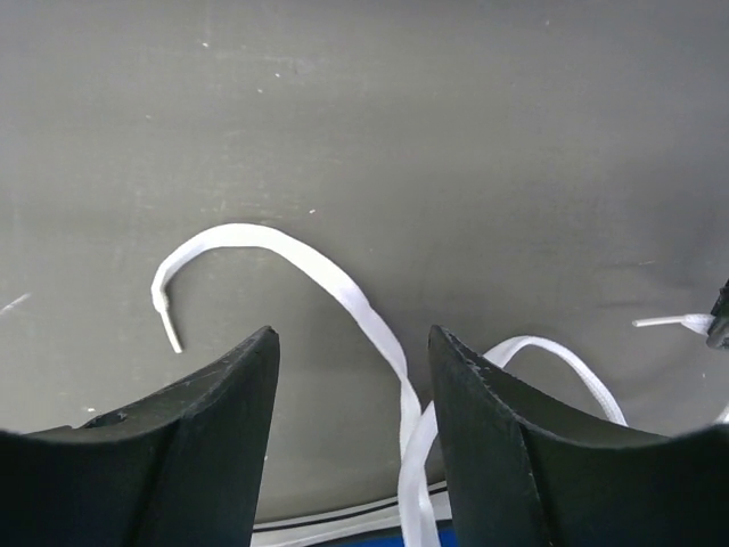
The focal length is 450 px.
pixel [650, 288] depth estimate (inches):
7.3
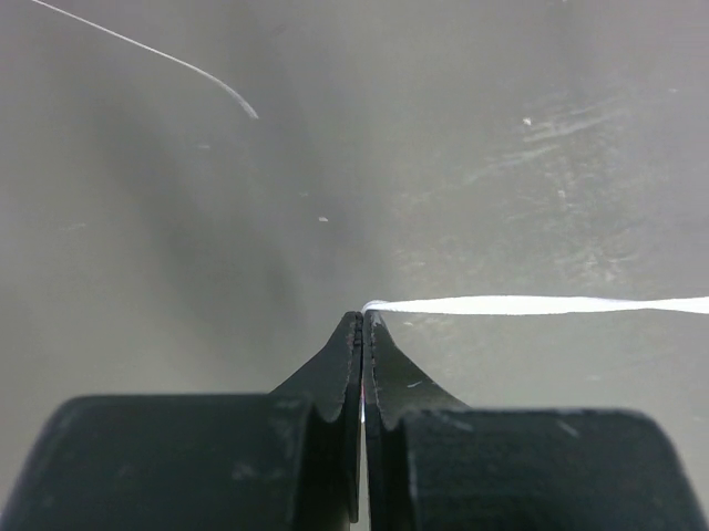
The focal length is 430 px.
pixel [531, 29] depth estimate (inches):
7.3
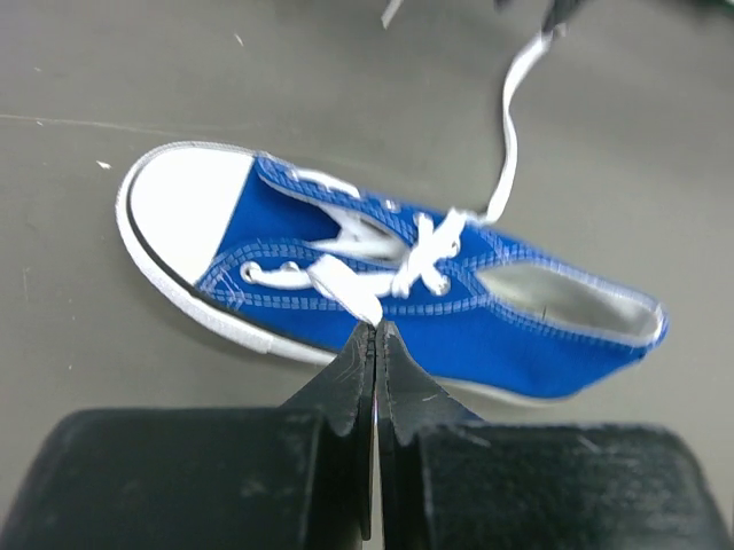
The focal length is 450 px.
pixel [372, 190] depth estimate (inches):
10.6
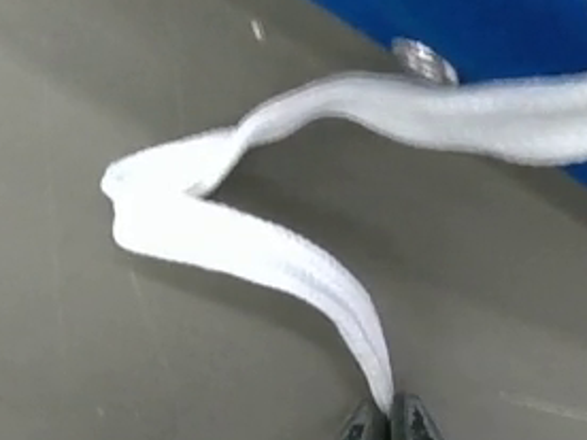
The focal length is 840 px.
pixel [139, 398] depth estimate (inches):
5.6
